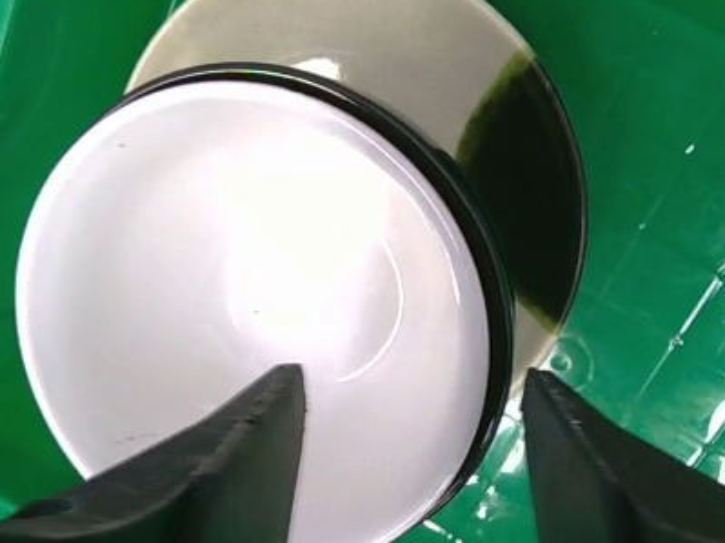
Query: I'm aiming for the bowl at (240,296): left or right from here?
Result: Left.
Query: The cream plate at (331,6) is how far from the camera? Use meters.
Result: 0.200 m.
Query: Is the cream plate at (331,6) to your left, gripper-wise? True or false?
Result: True.
